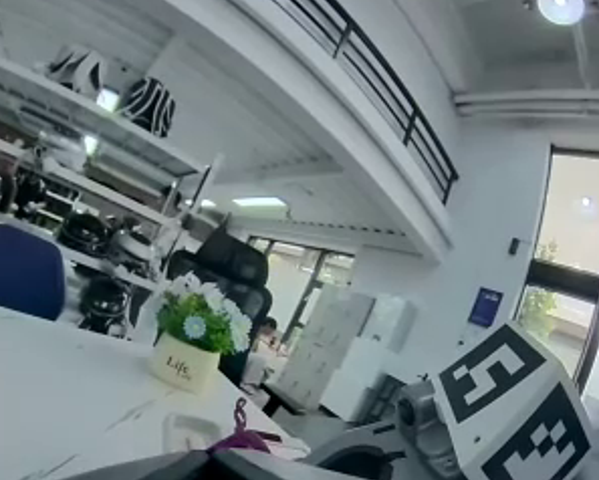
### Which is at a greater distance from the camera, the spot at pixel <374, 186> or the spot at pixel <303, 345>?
the spot at pixel <303, 345>

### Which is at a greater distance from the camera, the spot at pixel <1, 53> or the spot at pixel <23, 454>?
the spot at pixel <1, 53>

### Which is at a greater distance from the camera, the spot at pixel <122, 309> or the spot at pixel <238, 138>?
the spot at pixel <238, 138>

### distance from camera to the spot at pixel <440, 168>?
That's 4.05 m.

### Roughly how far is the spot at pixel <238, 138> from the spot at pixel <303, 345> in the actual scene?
About 2.92 m, straight-line.

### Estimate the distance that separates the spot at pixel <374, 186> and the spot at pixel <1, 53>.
Estimated: 4.62 m.

